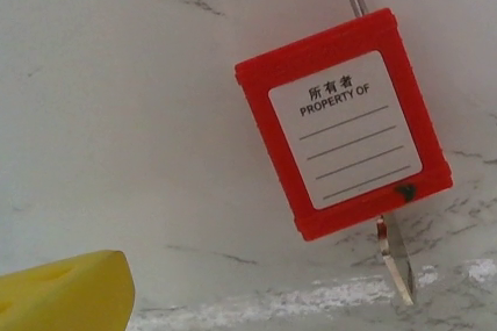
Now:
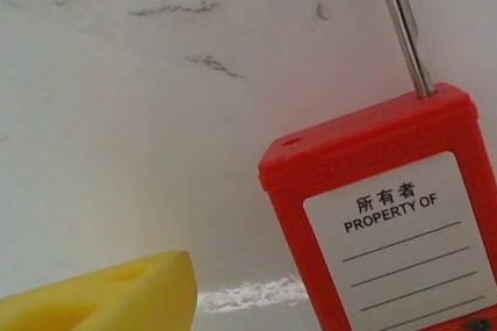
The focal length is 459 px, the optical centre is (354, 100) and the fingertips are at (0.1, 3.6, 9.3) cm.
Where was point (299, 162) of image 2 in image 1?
[264, 60]
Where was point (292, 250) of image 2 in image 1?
[261, 130]
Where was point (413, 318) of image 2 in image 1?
[356, 185]
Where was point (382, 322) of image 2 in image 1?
[332, 188]
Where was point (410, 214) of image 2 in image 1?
[349, 100]
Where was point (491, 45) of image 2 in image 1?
out of view
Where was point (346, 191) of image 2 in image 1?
[300, 82]
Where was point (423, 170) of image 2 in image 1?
[357, 65]
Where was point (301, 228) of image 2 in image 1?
[267, 113]
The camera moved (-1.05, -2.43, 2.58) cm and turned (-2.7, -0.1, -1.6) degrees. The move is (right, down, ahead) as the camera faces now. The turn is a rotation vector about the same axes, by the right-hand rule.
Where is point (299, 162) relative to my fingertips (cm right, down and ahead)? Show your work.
Same point in image 1: (264, 60)
Lens distortion: small
Corrected for the turn = (264, 60) rotated by (2.7, 0.1, 1.6) degrees = (266, 36)
Shift in y = 36 - 162 = -126 px
Pixels from centre = 36 - 100 = -64 px
Depth = (focal length * move down - pixels from centre * move ahead) / shift = (459 * (-2.43) - (-64) * 2.58) / (-126) = (-1115.37 - (-165.12)) / (-126) = -950.25 / (-126) = 7.5 cm
Right of the camera = (x - centre x) * depth / focal length = (299 - 354) * 7.5 / 459 = -0.9 cm
Down from the camera = (y - centre y) * depth / focal length = (162 - 100) * 7.5 / 459 = 1.0 cm
From the fingertips = (right, down, depth) - fingertips = (-0.9, 1.0, 7.5) - (0.1, 3.6, 9.3) = (-1.0, -2.6, -1.8) cm
Between the fingers? no
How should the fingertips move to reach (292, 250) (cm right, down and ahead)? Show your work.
Same point in image 1: (261, 130)
Lens distortion: small
Corrected for the turn = (261, 130) rotated by (2.7, 0.1, 1.6) degrees = (262, 106)
Shift in y = 106 - 250 = -144 px
Pixels from centre = 106 - 100 = 6 px
Depth = (focal length * move down - pixels from centre * move ahead) / shift = (459 * (-2.43) - 6 * 2.58) / (-144) = (-1115.37 - 15.48) / (-144) = -1130.85 / (-144) = 7.9 cm
Right of the camera = (x - centre x) * depth / focal length = (292 - 354) * 7.9 / 459 = -1.1 cm
Down from the camera = (y - centre y) * depth / focal length = (250 - 100) * 7.9 / 459 = 2.6 cm
From the fingertips = (right, down, depth) - fingertips = (-1.1, 2.6, 7.9) - (0.1, 3.6, 9.3) = (-1.2, -1.0, -1.4) cm
Between the fingers? maybe
